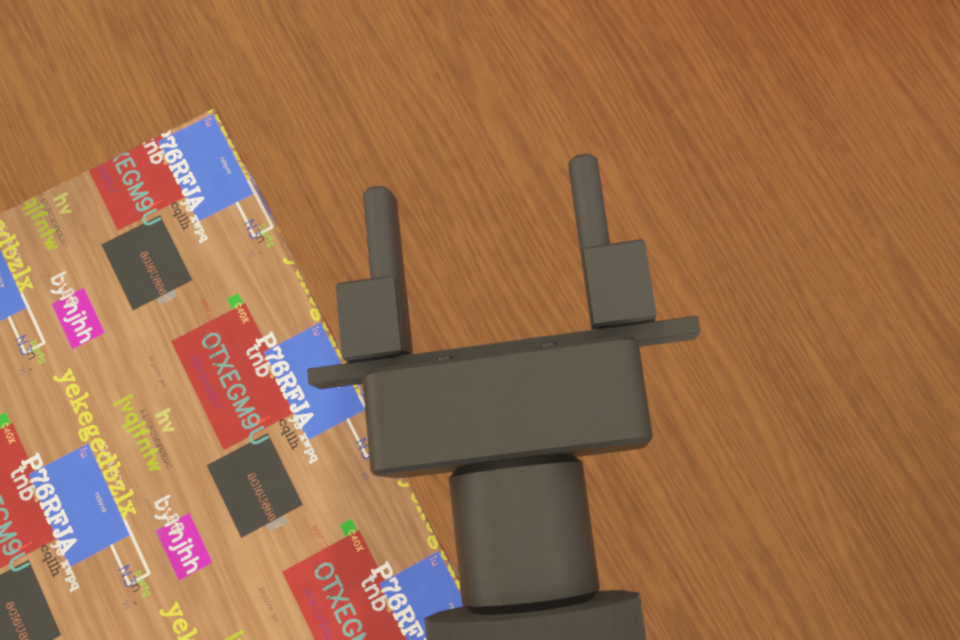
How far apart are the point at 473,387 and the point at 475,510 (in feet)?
0.126

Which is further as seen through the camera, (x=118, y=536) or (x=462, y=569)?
(x=118, y=536)

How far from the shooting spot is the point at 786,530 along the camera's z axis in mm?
1434

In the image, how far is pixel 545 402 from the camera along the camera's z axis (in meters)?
0.289

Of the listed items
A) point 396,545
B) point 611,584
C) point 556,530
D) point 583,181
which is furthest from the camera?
point 611,584

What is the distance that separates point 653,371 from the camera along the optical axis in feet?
4.863

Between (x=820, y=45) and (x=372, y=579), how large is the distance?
4.507ft

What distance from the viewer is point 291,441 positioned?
573 mm

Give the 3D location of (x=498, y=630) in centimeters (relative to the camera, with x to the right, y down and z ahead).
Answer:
(0.5, 8.9, 26.7)

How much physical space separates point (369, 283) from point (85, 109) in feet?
4.747

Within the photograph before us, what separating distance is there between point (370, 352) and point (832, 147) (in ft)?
4.681

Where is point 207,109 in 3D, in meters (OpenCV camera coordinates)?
(-0.462, -0.357, 1.570)

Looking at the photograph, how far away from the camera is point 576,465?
11.69 inches

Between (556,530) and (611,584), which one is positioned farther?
(611,584)

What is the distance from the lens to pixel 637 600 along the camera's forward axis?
0.288 metres

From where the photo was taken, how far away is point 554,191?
5.056 feet

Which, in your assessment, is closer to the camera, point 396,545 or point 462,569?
point 462,569

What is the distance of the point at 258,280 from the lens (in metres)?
0.593

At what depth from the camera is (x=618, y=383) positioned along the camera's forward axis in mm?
287

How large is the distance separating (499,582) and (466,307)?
1.226m

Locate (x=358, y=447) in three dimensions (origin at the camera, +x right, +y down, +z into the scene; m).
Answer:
(-0.075, 0.079, 0.572)

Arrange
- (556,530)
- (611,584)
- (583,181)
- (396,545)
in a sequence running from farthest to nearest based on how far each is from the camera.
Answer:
(611,584) > (396,545) > (583,181) > (556,530)

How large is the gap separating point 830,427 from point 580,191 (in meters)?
1.280
